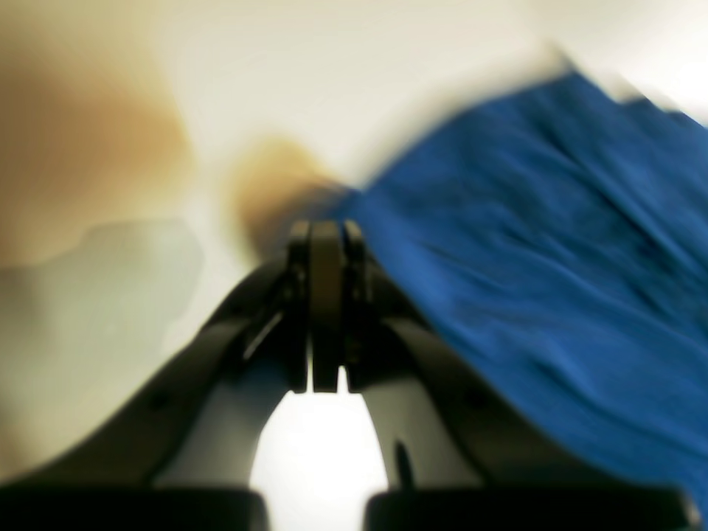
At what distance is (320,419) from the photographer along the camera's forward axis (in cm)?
18.5

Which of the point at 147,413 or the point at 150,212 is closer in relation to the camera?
the point at 147,413

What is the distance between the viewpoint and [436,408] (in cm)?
6.3

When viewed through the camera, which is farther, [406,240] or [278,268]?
[406,240]

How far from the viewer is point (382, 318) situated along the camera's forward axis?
8.4 cm

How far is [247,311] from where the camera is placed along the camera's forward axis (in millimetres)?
84

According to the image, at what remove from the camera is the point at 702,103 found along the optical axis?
325 mm

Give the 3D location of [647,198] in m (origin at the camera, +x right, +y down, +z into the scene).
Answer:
(0.194, -0.044, 0.282)

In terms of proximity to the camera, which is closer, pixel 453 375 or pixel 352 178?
pixel 453 375

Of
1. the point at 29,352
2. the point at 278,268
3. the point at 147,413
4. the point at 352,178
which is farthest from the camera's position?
the point at 352,178

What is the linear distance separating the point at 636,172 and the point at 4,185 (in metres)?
0.349

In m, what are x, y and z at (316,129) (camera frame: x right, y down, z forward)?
(-0.019, -0.065, 0.191)

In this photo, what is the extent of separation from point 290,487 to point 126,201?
14.4cm

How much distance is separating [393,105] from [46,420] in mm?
208

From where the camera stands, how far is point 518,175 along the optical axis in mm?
240

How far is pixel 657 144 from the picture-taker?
0.289 meters

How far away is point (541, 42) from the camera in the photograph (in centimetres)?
25.5

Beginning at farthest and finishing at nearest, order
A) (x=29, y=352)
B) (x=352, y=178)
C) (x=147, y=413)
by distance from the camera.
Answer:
(x=352, y=178)
(x=29, y=352)
(x=147, y=413)

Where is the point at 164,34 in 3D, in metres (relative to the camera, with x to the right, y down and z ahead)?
(-0.081, -0.099, 0.165)

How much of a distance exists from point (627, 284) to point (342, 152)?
0.212 metres

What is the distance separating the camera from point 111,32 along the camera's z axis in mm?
156

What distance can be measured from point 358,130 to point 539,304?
0.481 feet

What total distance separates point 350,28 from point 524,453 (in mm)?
207
